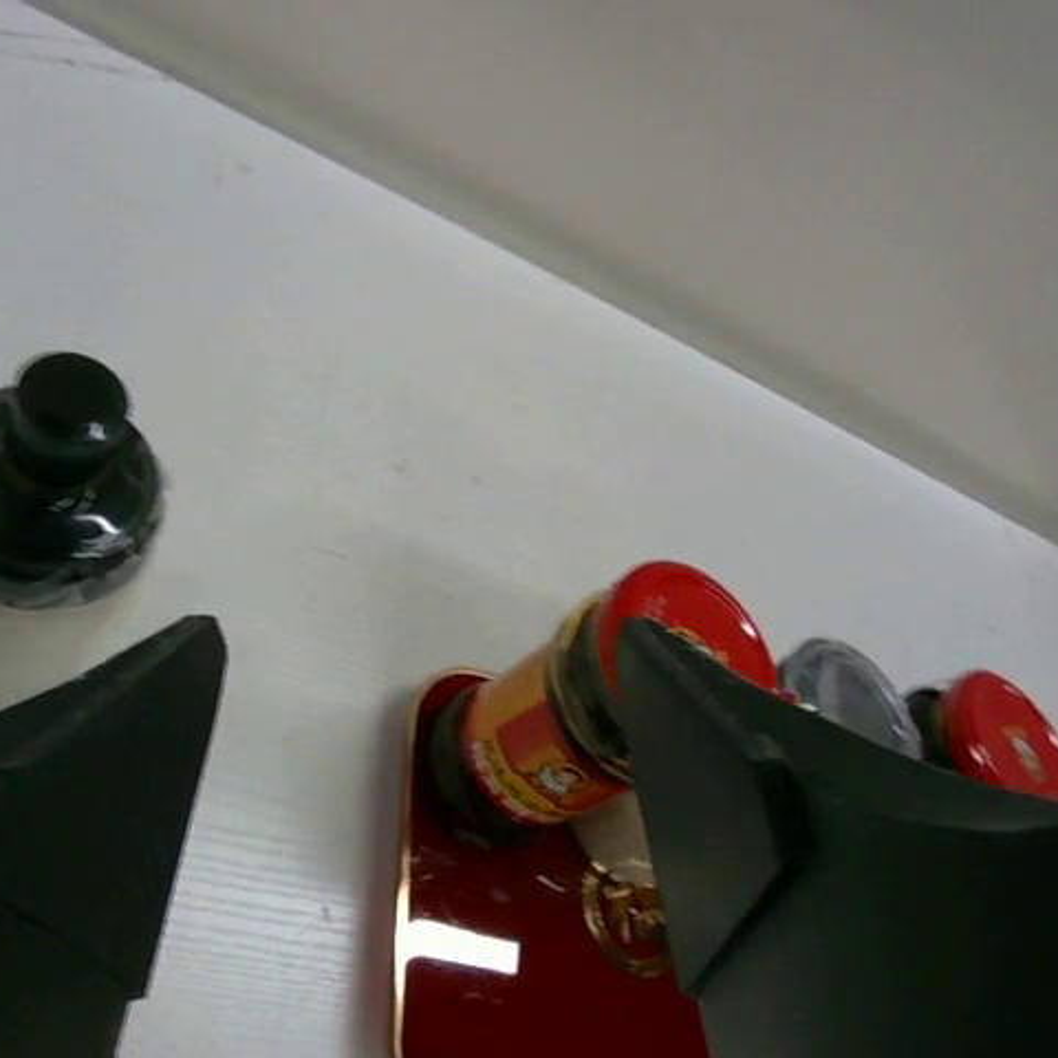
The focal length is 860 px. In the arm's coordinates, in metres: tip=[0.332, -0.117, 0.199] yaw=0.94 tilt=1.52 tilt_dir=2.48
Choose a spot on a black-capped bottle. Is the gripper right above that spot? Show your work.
Black-capped bottle: at (36, 530)
Going straight down, the gripper lands at: (146, 882)
Offset right in the picture ≈ -0.064 m
Offset up in the picture ≈ 0.047 m
Picture right, in the arm's axes = (cos(yaw), sin(yaw)) = (cos(0.94), sin(0.94)) = (0.590, 0.808)
Picture up, in the arm's axes = (-sin(yaw), cos(yaw)) = (-0.808, 0.590)
Move = offset right · picture right + offset up · picture up = -0.064 · (0.590, 0.808) + 0.047 · (-0.808, 0.590) = (-0.076, -0.024) m
Goal = tip + move = (0.332, -0.117) + (-0.076, -0.024) = (0.256, -0.141) m
Distance to move = √((-0.076)² + (-0.024)²) = 0.080 m
Lined up (within 0.02 m)? 0.080 ≥ 0.02, so no
